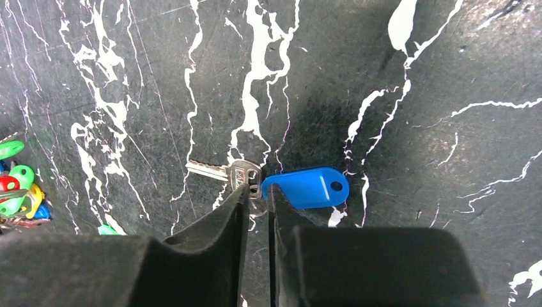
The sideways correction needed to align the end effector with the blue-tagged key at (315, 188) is 1 inch right.
